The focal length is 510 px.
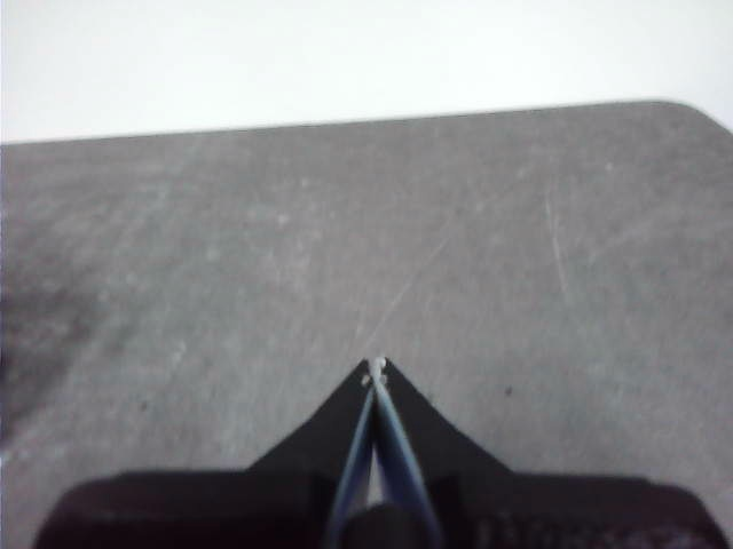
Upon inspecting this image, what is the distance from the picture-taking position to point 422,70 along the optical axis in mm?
730

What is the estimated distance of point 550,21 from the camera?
695 mm

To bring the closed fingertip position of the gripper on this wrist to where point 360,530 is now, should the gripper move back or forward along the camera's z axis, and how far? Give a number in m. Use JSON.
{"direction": "back", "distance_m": 0.050}

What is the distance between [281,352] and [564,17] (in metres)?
0.597

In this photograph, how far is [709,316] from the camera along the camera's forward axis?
1.299 feet

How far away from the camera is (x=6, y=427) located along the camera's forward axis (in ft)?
1.144

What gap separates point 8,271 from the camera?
0.494 meters

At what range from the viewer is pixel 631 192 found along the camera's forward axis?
1.803 feet

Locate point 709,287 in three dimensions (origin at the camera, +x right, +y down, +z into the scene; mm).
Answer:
(271, 12, 422)

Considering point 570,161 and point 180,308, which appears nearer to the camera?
point 180,308

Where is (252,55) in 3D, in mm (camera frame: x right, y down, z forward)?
(-169, -300, 714)

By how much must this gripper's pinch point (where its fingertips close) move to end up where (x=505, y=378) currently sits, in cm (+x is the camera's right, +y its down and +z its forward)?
(9.0, 4.7, 22.5)

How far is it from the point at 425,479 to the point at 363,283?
37.7 cm

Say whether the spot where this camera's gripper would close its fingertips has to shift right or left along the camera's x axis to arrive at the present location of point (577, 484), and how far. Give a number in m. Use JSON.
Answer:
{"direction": "right", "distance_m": 0.022}

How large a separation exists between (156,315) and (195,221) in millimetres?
150

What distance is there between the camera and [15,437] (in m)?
0.341

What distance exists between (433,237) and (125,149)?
1.579ft

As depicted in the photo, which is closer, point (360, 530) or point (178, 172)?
point (360, 530)

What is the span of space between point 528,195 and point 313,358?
31.2 cm

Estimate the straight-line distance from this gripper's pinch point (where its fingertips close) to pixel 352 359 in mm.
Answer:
250

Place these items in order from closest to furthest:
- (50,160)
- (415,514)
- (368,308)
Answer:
(415,514) < (368,308) < (50,160)

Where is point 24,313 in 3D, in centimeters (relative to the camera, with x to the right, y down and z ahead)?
(-30.0, 3.5, 44.3)

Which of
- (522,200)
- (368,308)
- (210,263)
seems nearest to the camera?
(368,308)

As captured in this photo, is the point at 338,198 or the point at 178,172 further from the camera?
the point at 178,172

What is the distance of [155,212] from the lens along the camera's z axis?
0.573 m

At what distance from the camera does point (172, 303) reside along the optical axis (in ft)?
1.453

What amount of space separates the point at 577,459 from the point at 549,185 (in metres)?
0.344
